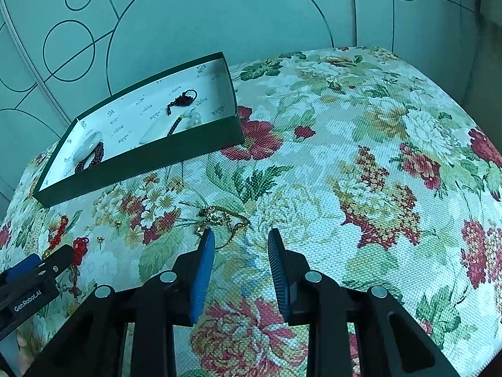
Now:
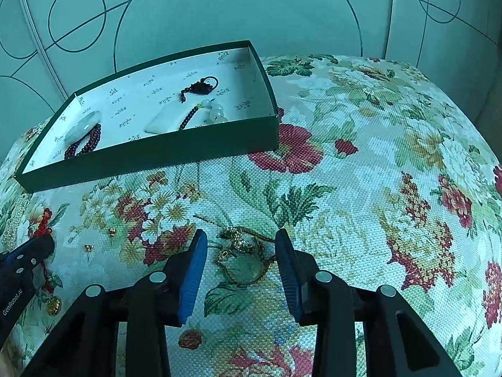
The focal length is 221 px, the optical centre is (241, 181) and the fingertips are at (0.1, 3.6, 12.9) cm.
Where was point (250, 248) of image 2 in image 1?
[221, 220]
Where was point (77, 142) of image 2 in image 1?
[84, 159]
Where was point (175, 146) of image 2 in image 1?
[162, 151]
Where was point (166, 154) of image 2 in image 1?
[156, 158]
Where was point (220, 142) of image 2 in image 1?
[196, 143]
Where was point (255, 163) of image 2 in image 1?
[226, 156]
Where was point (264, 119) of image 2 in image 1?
[227, 119]
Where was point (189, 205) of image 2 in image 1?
[176, 195]
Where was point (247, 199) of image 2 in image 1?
[219, 184]
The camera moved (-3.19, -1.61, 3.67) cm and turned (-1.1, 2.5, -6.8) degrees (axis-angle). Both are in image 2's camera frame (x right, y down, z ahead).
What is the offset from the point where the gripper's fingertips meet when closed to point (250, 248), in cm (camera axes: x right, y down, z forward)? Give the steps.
In image 1: (221, 220)
Lens distortion: small
Without the rotation = (221, 220) rotated by (1.1, -2.5, 6.8) degrees = (207, 213)
Shift in x = 207 - 250 = -43 px
Pixels from centre = 207 - 241 = -34 px
Depth = (focal length × move right - pixels from centre × move ahead) / shift = (221 × (-3.19) - (-34) × 3.67) / (-43) = (-704.99 - (-124.78)) / (-43) = -580.21 / (-43) = 13.5 cm
Right of the camera ≈ 0.6 cm
Down from the camera ≈ 4.3 cm
Offset = (right, down, depth) - fingertips = (0.6, 4.3, 13.5) - (0.1, 3.6, 12.9) = (0.5, 0.7, 0.6) cm
Is that point where the fingertips would close? yes
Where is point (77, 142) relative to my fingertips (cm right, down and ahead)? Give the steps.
In image 1: (84, 159)
Lens distortion: too large to triangulate
Depth by eye ≈ 22.7 cm
Right of the camera ≈ -21.7 cm
Down from the camera ≈ -5.1 cm
Offset = (right, down, depth) - fingertips = (-21.7, -5.1, 22.7) - (0.1, 3.6, 12.9) = (-21.8, -8.7, 9.8) cm
Is that point where the fingertips would close? no
